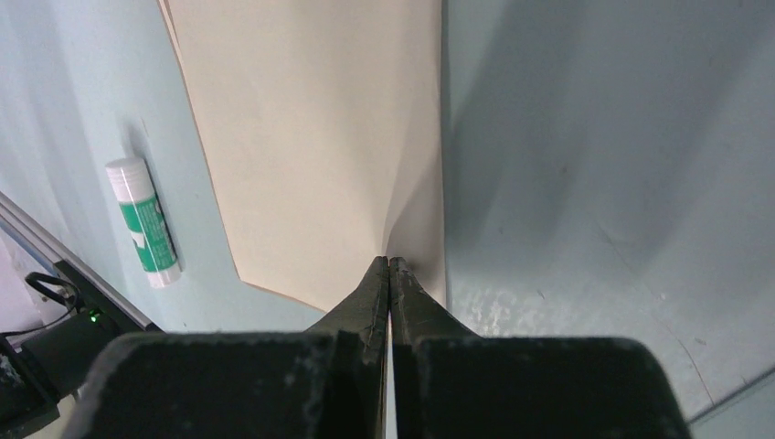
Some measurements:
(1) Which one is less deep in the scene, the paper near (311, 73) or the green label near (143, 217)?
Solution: the paper
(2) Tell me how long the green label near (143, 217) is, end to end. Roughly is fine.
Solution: 4 centimeters
